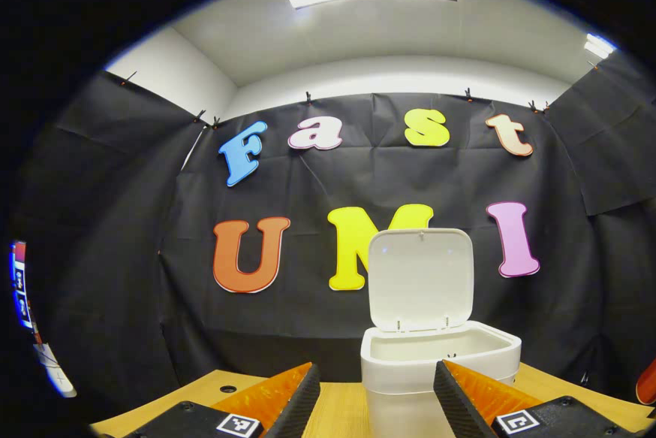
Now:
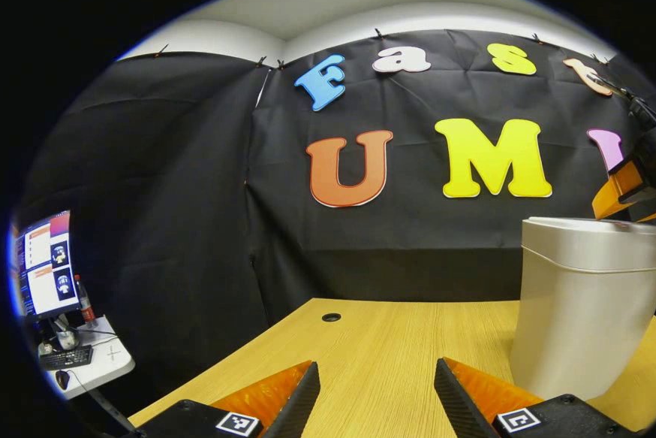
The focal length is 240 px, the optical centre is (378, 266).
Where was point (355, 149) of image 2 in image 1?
[255, 234]
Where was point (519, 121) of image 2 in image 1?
[413, 206]
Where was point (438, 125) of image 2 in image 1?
[331, 215]
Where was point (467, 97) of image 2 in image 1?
[366, 180]
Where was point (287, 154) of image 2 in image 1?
[198, 230]
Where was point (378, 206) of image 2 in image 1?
[270, 294]
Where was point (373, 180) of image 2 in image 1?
[267, 269]
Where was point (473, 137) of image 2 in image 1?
[362, 227]
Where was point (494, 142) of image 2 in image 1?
[382, 232]
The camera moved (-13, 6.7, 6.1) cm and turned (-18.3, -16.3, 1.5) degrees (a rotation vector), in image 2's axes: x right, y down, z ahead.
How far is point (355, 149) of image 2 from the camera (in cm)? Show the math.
Match in image 1: (255, 234)
Lens distortion: too large to triangulate
Depth by eye ≈ 64.3 cm
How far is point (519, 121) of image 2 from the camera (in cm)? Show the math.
Match in image 1: (413, 206)
Lens distortion: too large to triangulate
Depth by eye ≈ 51.3 cm
